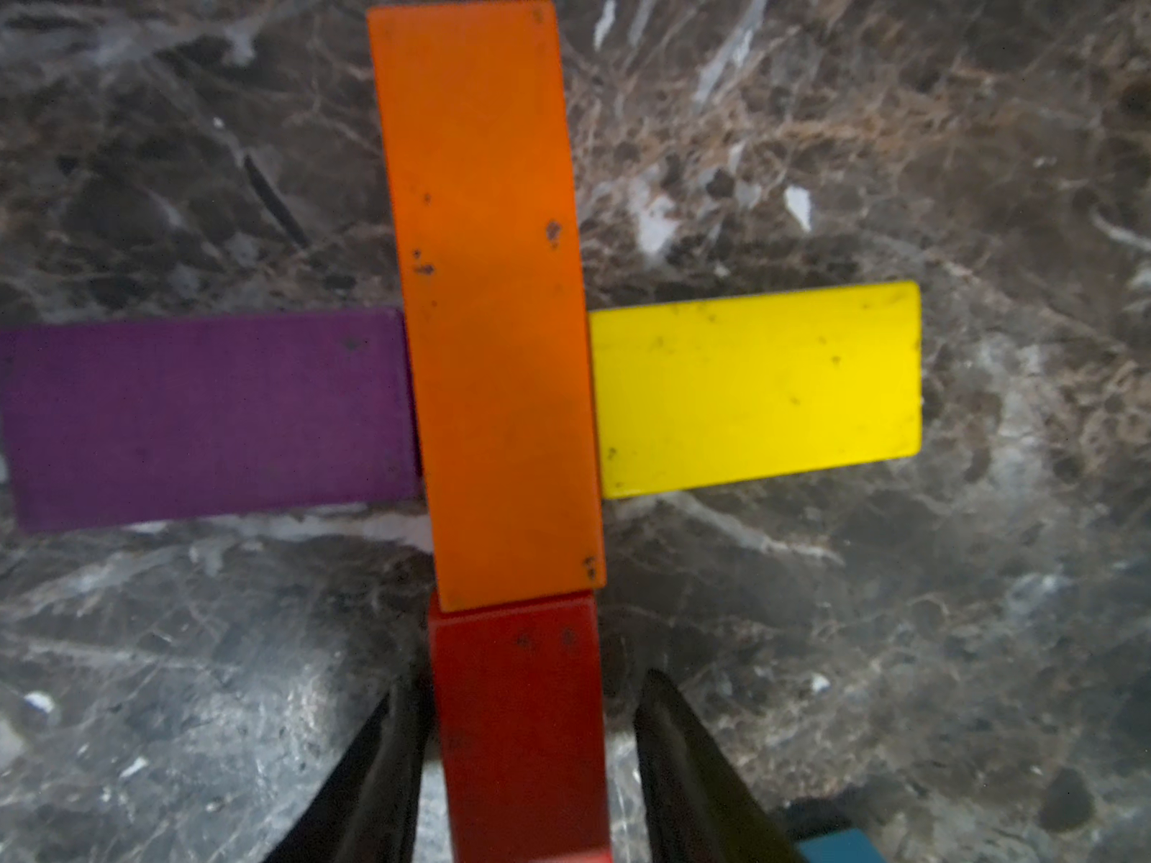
the orange block at (485,300) / the purple block at (201,418) distance: 46 millimeters.
the red block at (518,746) / the yellow block at (755,390) distance: 71 millimeters.
the red block at (518,746) depth: 84 millimeters.
the purple block at (201,418)_width: 28 millimeters.
the yellow block at (755,390) est. width: 30 millimeters.
the purple block at (201,418) tip-to-tip length: 59 millimeters.
